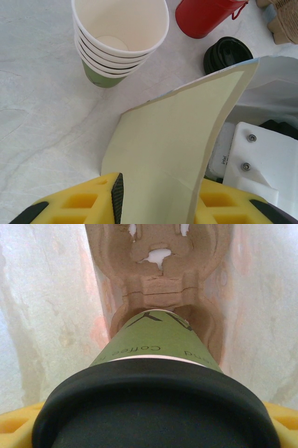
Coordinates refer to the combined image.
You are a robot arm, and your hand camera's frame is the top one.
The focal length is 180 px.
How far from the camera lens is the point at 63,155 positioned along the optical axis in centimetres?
28.5

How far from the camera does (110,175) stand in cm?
8.4

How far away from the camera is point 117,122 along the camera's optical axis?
1.047 feet

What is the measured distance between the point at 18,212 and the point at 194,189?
0.297 m

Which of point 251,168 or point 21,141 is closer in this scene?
point 251,168

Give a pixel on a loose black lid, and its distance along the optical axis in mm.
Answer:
(228, 53), 366 mm

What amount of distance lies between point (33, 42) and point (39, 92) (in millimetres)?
83

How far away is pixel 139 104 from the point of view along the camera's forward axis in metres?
0.337

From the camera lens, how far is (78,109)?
0.301 meters

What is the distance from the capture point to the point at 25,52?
0.939 ft

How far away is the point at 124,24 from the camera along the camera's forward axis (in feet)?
0.755

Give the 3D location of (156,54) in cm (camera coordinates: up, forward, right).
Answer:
(11.4, 36.3, 2.0)

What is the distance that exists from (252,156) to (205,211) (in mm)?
79

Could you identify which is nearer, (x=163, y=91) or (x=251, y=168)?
(x=251, y=168)

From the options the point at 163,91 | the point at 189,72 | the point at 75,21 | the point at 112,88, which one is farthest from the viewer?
the point at 189,72

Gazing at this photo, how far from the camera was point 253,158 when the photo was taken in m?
0.117

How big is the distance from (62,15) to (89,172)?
26.9 centimetres

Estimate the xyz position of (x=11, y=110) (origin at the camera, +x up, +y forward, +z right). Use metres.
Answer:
(0.004, 0.270, -0.201)
